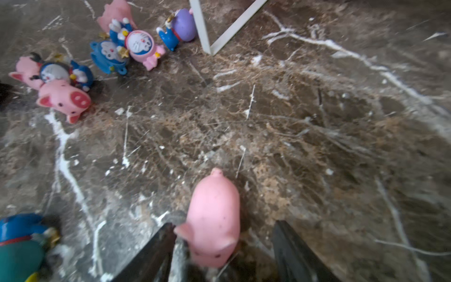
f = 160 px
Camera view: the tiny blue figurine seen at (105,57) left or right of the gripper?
Left.
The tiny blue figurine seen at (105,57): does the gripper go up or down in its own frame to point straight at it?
Up.
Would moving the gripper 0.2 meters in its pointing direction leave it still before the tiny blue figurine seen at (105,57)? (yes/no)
No.
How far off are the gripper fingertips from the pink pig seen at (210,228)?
Around 0.6 inches.
